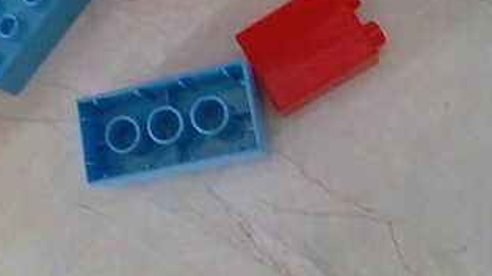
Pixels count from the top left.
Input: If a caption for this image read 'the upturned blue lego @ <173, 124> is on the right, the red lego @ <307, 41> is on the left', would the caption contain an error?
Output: yes
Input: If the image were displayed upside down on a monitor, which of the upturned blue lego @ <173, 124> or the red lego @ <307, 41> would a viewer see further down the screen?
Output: the red lego
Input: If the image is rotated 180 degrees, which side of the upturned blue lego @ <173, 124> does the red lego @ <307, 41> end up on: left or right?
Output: left
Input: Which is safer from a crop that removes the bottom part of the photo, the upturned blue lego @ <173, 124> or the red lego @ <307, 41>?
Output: the red lego
